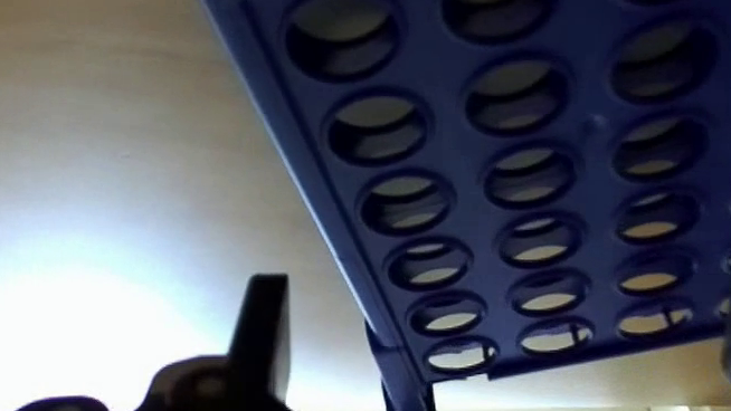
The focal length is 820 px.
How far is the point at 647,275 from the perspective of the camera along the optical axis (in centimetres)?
29.1

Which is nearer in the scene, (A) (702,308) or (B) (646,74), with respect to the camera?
(B) (646,74)

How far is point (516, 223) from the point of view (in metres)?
0.246

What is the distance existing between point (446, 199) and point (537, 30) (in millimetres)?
64

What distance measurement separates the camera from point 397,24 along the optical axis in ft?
0.596

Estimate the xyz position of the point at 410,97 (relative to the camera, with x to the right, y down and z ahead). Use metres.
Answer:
(0.011, -0.026, 0.199)

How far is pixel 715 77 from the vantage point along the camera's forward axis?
0.660 feet

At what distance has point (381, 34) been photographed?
0.187m

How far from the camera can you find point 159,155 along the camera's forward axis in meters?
0.250

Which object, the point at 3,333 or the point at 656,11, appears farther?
the point at 3,333

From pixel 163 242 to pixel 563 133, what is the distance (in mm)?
158

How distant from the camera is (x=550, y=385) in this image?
1.837 feet

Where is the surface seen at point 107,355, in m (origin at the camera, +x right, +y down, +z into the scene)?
(-0.127, 0.074, 0.404)

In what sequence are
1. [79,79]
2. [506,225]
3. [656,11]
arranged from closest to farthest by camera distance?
1. [656,11]
2. [79,79]
3. [506,225]

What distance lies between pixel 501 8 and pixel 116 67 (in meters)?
0.098

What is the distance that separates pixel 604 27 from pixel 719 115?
49 millimetres

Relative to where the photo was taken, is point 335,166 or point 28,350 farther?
point 28,350

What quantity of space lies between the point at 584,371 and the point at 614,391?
0.074 m

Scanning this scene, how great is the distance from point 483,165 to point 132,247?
0.478 ft

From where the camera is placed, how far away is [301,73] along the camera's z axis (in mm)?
188

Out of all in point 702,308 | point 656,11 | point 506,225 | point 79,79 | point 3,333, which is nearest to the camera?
point 656,11

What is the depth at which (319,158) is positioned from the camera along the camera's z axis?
0.216 m

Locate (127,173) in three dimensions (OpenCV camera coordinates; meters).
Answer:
(-0.074, -0.010, 0.257)
